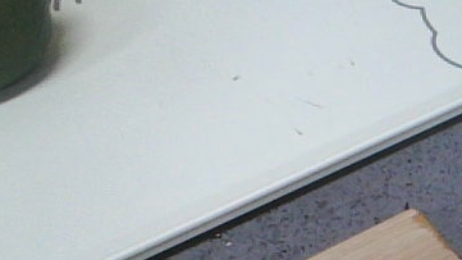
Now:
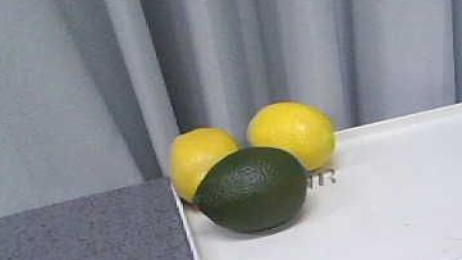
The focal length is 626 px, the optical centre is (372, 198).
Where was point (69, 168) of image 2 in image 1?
out of view
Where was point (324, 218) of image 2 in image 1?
[94, 67]
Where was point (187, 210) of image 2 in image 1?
out of view
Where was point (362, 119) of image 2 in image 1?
out of view
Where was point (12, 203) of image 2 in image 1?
out of view
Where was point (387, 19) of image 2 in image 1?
out of view
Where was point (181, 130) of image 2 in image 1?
out of view
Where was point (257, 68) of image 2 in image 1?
out of view
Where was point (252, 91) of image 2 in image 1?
out of view
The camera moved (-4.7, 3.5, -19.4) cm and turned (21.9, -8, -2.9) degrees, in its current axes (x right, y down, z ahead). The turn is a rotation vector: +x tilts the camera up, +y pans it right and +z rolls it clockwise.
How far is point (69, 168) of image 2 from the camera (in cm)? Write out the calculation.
Same point in image 1: out of view, so can't triangulate
Depth ≈ 57.2 cm
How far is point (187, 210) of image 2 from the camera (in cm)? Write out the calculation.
Same point in image 1: out of view, so can't triangulate
Depth ≈ 53.4 cm
